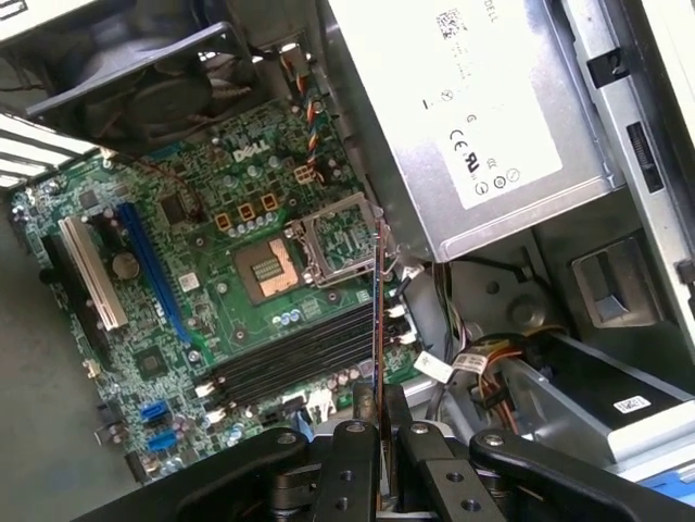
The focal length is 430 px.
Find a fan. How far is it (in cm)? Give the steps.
Position in the image: (136, 78)
Endpoints: (25, 117), (238, 31)
Size in pixels = √((238 − 25)² + (117 − 31)²) = 230 px
True size ≈ 9.2 cm
Distance = focal length × true size / size in pixels = 430 × 9.2 / 230 = 17.2 cm
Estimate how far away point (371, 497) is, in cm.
8.2
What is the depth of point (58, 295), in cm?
32.0
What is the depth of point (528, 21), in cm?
16.7
